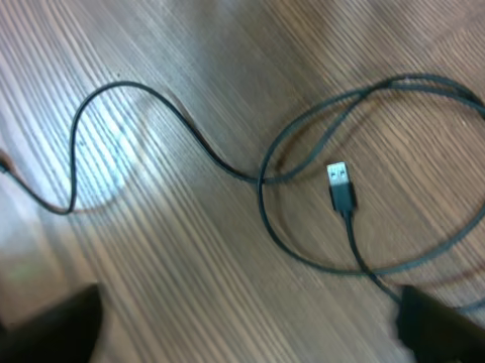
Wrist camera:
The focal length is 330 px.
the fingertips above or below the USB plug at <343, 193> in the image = below
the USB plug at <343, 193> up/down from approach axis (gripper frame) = down 22 millimeters
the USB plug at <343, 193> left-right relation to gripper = right
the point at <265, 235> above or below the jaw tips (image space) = above
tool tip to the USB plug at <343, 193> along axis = 115 millimeters
